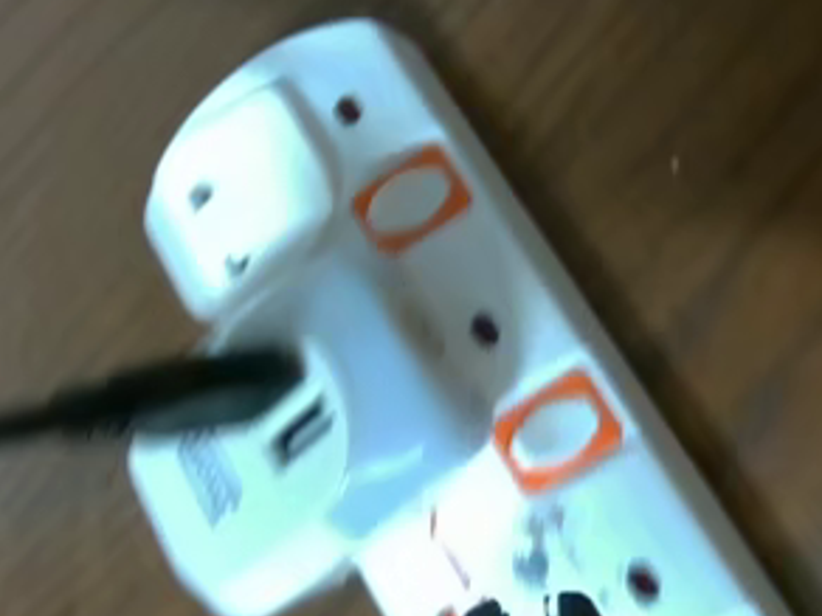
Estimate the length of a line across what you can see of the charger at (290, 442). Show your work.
Physical size ≈ 6.5 cm
Edge pixels: (169, 556), (426, 316)
Size in the image = √((426 - 169)² + (556 - 316)²) = 352 px
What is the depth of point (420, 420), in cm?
14.9
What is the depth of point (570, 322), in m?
0.175
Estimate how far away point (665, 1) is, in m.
0.180
